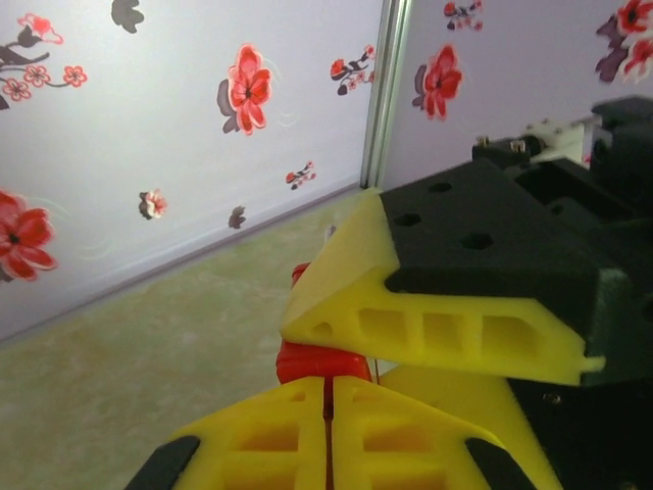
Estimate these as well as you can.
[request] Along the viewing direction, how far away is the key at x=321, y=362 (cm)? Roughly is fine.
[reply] ~9 cm
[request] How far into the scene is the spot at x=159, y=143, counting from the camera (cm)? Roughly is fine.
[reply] ~51 cm
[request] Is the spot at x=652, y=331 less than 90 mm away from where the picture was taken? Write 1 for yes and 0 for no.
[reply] 1
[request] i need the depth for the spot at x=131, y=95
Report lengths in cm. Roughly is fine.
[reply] ~46 cm
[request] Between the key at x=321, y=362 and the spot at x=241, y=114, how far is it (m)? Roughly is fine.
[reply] ~0.54 m
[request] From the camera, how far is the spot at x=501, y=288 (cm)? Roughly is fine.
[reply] ~7 cm
